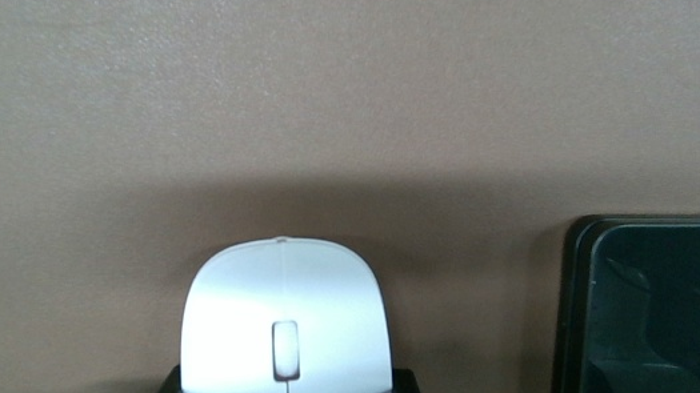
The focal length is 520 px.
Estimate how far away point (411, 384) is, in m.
0.14
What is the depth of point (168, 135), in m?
0.15
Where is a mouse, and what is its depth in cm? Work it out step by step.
Pixel: (286, 347)
Opposite edges: (182, 377), (391, 372)
Size in the image = sqrt((391 - 182)**2 + (377 - 372)**2) = 209 px
Actual size ~ 5.5 cm
Depth = focal length * actual size / size in the image = 520 * 5.5 / 209 = 13.7 cm
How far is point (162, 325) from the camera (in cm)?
15.4
